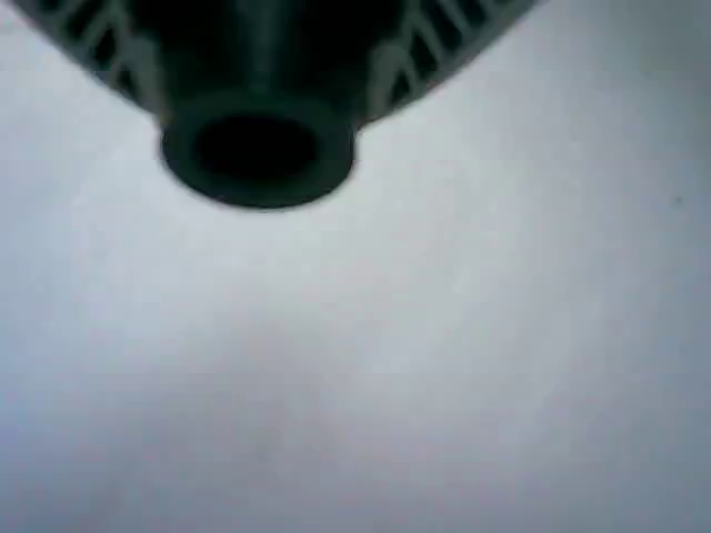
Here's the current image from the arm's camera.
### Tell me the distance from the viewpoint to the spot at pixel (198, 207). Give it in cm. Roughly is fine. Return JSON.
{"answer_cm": 17}

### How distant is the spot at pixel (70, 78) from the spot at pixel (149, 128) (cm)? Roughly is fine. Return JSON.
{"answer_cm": 3}

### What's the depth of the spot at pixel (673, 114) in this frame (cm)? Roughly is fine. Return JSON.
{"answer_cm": 15}

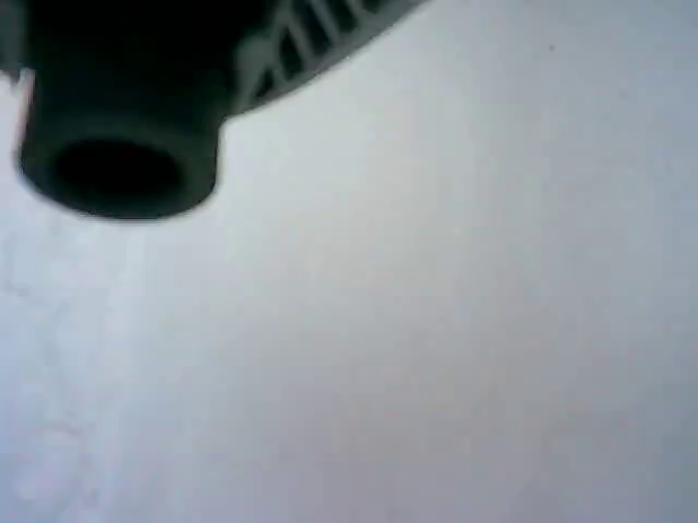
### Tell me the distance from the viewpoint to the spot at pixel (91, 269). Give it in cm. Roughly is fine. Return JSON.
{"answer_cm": 24}

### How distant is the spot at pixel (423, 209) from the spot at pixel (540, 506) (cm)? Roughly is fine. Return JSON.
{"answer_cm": 16}

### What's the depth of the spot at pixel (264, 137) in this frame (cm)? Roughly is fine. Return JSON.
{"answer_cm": 24}

